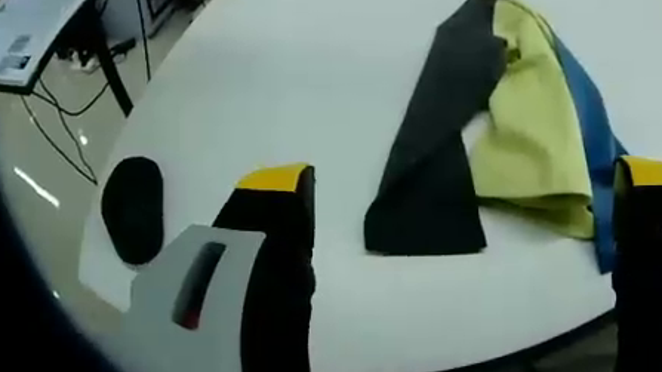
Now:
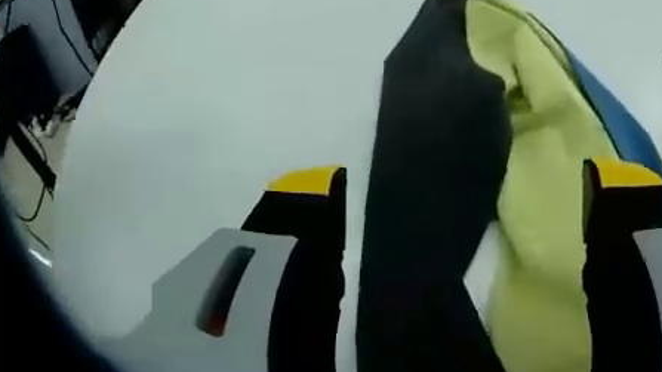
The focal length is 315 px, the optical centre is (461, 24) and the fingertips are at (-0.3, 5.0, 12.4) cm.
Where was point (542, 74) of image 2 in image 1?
[533, 44]
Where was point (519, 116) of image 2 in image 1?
[513, 64]
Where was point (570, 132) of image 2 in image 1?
[543, 75]
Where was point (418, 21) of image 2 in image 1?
[462, 9]
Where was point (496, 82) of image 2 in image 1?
[502, 42]
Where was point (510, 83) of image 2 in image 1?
[511, 45]
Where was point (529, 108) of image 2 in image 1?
[520, 59]
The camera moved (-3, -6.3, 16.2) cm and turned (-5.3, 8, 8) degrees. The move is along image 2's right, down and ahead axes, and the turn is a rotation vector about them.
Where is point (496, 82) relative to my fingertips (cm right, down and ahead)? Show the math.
Match in image 1: (502, 42)
Lens distortion: small
Corrected for the turn = (502, 42) rotated by (5.3, -8, -8) degrees = (458, 10)
Parallax in y = 10 − 82 = -72 px
Pixels from centre = 10 − 24 = -14 px
Depth = (focal length × move down − pixels from centre × move ahead) / parallax = (315 × (-6.3) − (-14) × 16.2) / (-72) = (-1984.5 − (-226.8)) / (-72) = -1757.7 / (-72) = 24.4 cm
Right of the camera = (x − centre x) × depth / focal length = (496 − 461) × 24.4 / 315 = 2.7 cm
Down from the camera = (y − centre y) × depth / focal length = (82 − 24) × 24.4 / 315 = 4.5 cm
From the fingertips = (right, down, depth) − fingertips = (2.7, 4.5, 24.4) − (-0.3, 5.0, 12.4) = (3.0, -0.5, 12.0) cm
Between the fingers? no
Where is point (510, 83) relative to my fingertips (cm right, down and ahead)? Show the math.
Match in image 1: (511, 45)
Lens distortion: small
Corrected for the turn = (511, 45) rotated by (5.3, -8, -8) degrees = (467, 12)
Parallax in y = 12 − 83 = -71 px
Pixels from centre = 12 − 24 = -12 px
Depth = (focal length × move down − pixels from centre × move ahead) / parallax = (315 × (-6.3) − (-12) × 16.2) / (-71) = (-1984.5 − (-194.4)) / (-71) = -1790.1 / (-71) = 25.2 cm
Right of the camera = (x − centre x) × depth / focal length = (510 − 461) × 25.2 / 315 = 3.9 cm
Down from the camera = (y − centre y) × depth / focal length = (83 − 24) × 25.2 / 315 = 4.7 cm
From the fingertips = (right, down, depth) − fingertips = (3.9, 4.7, 25.2) − (-0.3, 5.0, 12.4) = (4.2, -0.3, 12.8) cm
Between the fingers? no
